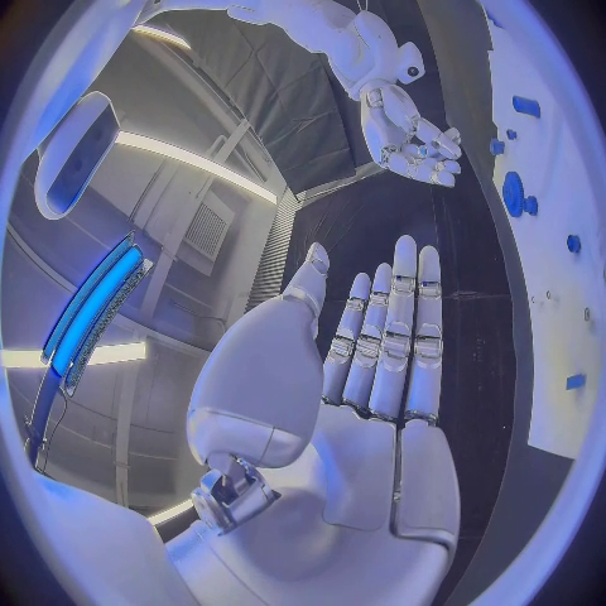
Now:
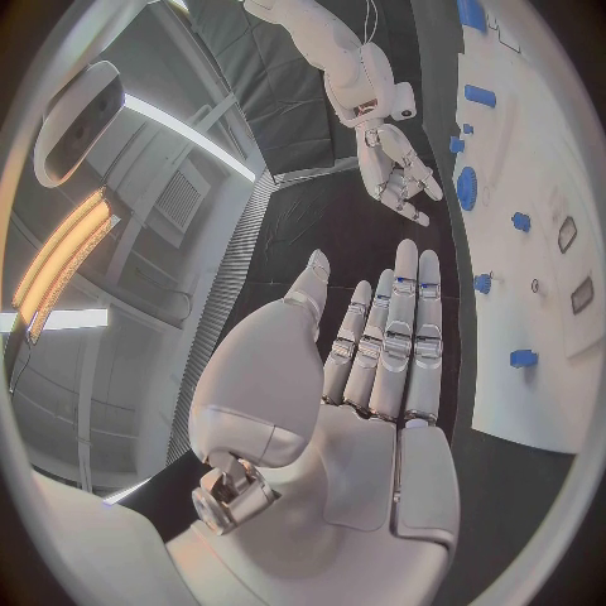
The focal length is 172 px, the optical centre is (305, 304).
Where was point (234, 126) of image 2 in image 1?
[250, 152]
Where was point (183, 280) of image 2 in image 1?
[217, 307]
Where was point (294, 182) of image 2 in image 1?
[317, 197]
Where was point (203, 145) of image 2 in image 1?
[222, 175]
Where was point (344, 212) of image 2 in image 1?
[372, 221]
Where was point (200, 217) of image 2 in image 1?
[227, 245]
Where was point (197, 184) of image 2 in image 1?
[222, 213]
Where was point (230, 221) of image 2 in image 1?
[257, 244]
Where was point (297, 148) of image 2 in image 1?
[316, 163]
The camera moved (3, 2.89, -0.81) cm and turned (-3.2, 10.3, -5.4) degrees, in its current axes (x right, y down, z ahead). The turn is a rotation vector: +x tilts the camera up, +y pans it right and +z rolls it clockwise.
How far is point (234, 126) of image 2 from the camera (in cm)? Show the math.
Match in image 1: (250, 152)
Lens distortion: too large to triangulate
Estimated depth ~ 172.8 cm
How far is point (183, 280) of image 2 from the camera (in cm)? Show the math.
Match in image 1: (217, 307)
Lens distortion: too large to triangulate
Estimated depth ~ 165.9 cm
